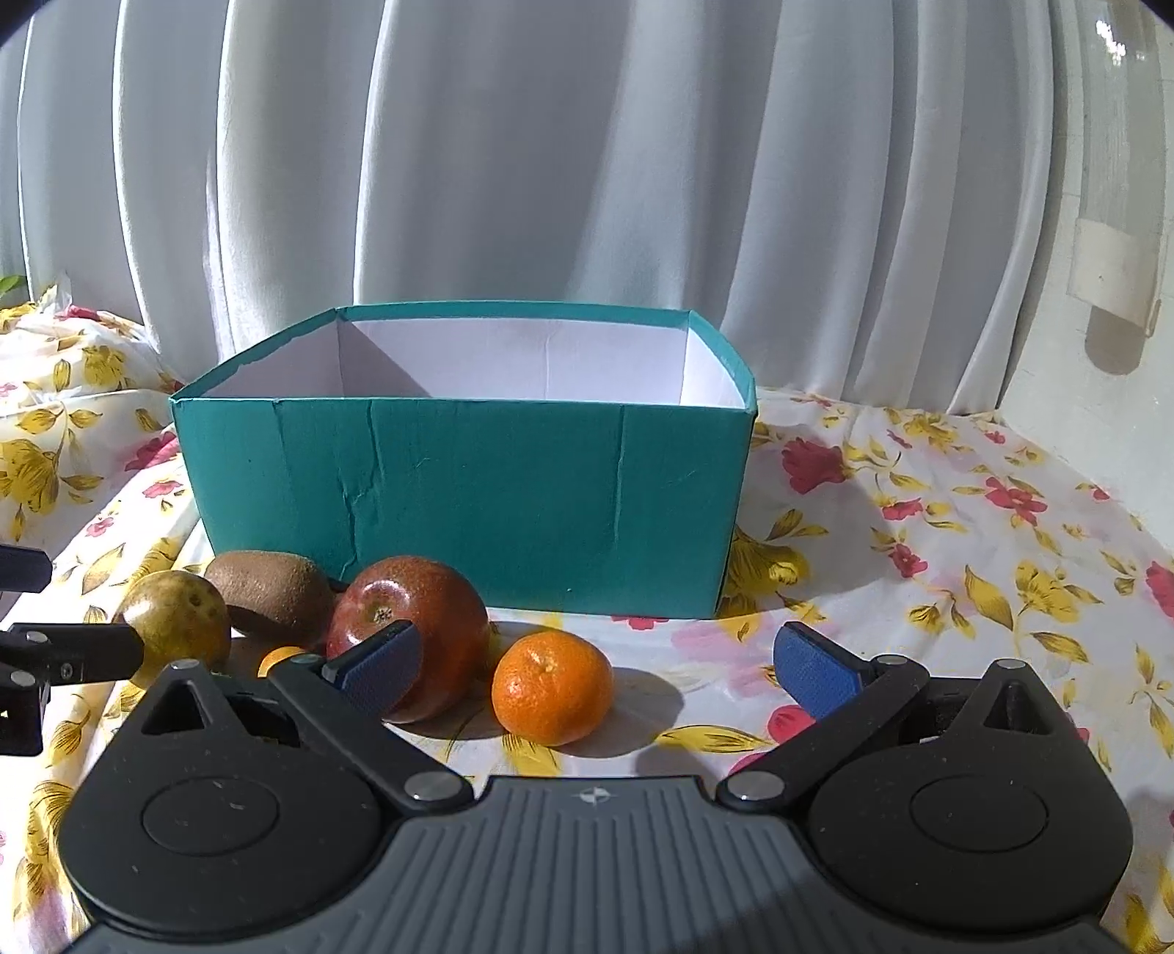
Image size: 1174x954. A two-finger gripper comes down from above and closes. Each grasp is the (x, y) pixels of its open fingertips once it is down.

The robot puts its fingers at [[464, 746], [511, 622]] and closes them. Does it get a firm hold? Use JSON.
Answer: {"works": false, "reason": "slips"}

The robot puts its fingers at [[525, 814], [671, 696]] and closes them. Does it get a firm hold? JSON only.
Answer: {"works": false, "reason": "slips"}

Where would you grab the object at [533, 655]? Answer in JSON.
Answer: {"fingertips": [[468, 708], [638, 707]]}

